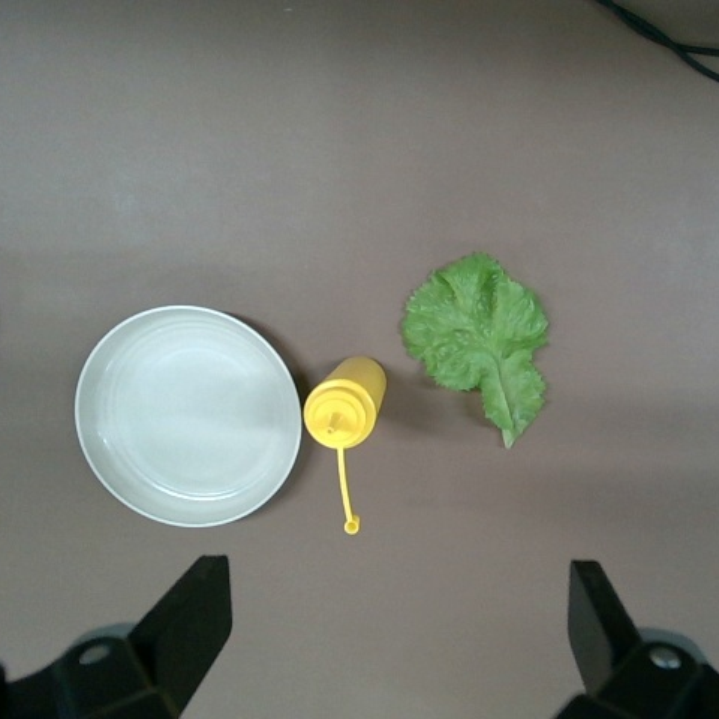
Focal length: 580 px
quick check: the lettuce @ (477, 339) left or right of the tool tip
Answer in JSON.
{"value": "right"}

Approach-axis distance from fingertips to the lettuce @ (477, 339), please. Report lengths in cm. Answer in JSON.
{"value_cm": 34.4}

